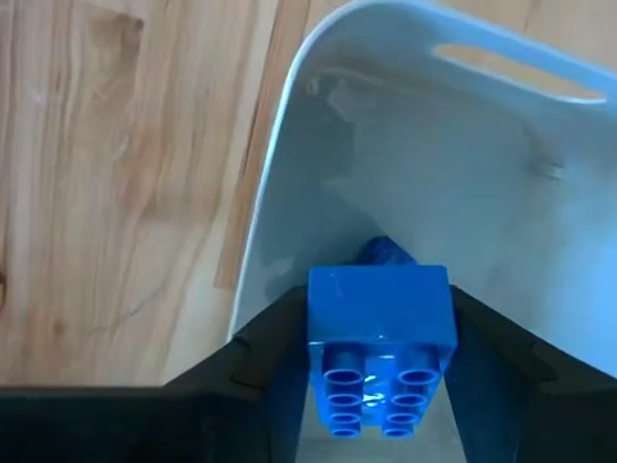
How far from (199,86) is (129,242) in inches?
2.92

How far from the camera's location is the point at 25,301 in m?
0.187

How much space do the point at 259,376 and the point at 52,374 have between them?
18.1cm

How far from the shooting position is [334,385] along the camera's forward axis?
0.311 ft

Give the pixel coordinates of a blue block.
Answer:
[382, 337]

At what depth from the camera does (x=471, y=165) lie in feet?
0.627

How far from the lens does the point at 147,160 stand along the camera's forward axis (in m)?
0.179

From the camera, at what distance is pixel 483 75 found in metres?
0.169

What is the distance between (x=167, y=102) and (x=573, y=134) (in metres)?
0.168

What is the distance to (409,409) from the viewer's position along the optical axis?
0.103 metres

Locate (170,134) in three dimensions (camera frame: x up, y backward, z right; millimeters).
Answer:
(40, -177, -57)

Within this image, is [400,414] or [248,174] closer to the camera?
[400,414]

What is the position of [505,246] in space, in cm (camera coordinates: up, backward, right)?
(-0.8, -20.4, 10.0)

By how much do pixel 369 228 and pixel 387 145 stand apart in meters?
0.038

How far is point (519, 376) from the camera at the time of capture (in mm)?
61

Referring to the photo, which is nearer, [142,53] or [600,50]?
[142,53]

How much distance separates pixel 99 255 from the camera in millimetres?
188
